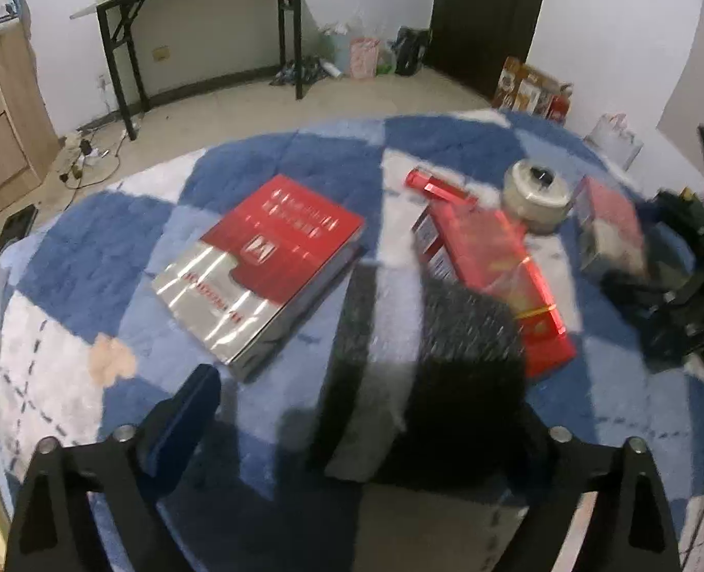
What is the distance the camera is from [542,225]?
0.536ft

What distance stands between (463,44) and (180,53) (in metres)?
1.492

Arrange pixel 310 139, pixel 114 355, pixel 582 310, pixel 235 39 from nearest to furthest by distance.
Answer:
pixel 114 355 < pixel 582 310 < pixel 310 139 < pixel 235 39

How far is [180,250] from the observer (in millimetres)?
147

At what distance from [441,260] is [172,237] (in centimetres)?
13.7

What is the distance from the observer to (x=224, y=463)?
0.328 ft

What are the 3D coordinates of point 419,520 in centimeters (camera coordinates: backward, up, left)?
(-9.3, -8.7, -2.6)

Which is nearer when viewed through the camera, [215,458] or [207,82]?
[215,458]

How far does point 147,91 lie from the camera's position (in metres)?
1.135

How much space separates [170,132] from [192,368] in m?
1.316

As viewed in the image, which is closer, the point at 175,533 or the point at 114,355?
the point at 175,533

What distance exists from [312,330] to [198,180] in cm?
12.4

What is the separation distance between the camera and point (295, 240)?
0.133m

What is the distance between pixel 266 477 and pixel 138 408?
0.207 ft

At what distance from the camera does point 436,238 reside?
5.25 inches

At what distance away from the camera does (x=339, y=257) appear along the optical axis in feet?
0.450

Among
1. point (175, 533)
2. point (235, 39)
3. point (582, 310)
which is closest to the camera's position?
point (175, 533)

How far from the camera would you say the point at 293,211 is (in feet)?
0.466

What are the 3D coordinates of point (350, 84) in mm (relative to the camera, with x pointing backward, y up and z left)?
(-1364, 1006, -3)

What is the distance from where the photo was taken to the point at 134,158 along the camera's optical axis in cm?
93.4

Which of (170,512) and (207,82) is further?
(207,82)

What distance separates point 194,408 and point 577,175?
0.293 meters

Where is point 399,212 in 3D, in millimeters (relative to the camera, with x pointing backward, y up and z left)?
(-171, 40, -26)
